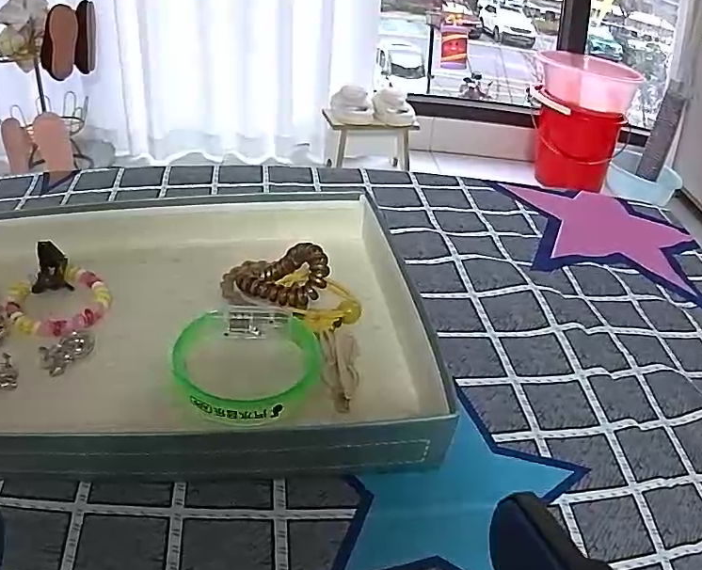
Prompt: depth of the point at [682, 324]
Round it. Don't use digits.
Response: Thirty-seven centimetres.

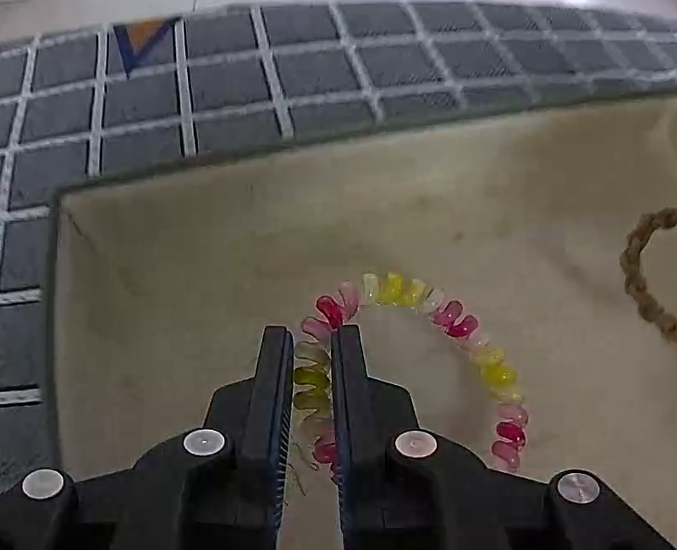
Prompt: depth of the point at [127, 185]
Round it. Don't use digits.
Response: Sixteen centimetres.

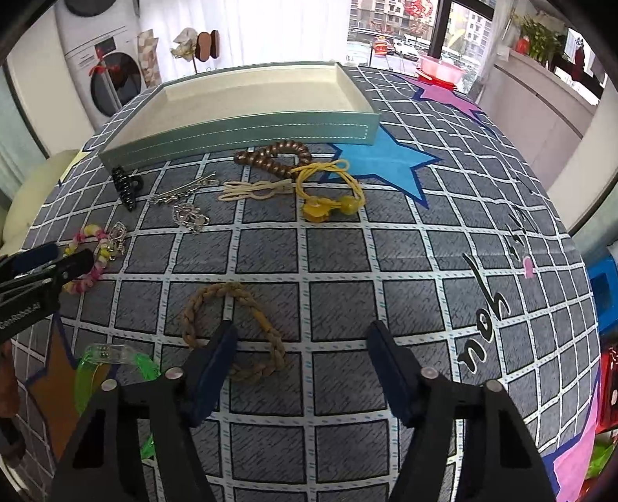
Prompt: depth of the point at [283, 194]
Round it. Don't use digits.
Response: Seventeen centimetres.

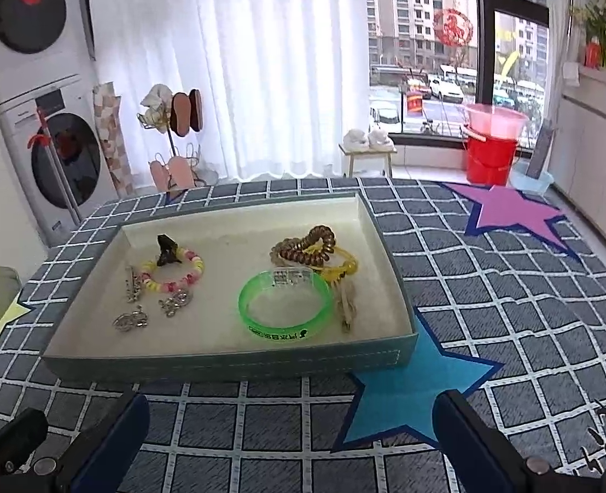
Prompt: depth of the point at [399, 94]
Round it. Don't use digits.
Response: One hundred eighty centimetres.

